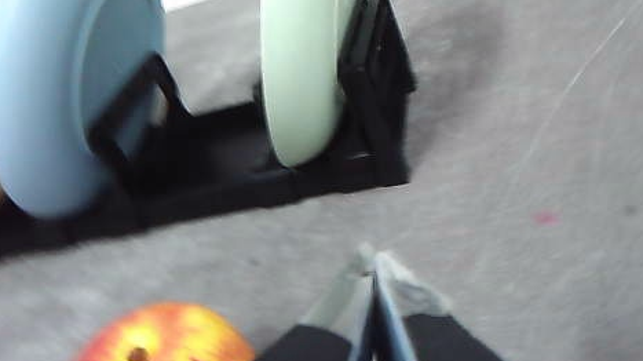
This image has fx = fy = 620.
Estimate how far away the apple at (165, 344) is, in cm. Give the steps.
Physical size ≈ 6.1 cm
Edge pixels: (83, 350), (245, 340)
Apparent size = √((245 - 83)² + (350 - 340)²) = 162 px
Distance from the camera = focal length × physical size / apparent size = 620 × 6.1 / 162 = 23.3 cm
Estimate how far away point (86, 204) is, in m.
0.400
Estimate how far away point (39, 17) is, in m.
0.315
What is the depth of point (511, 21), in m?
0.480
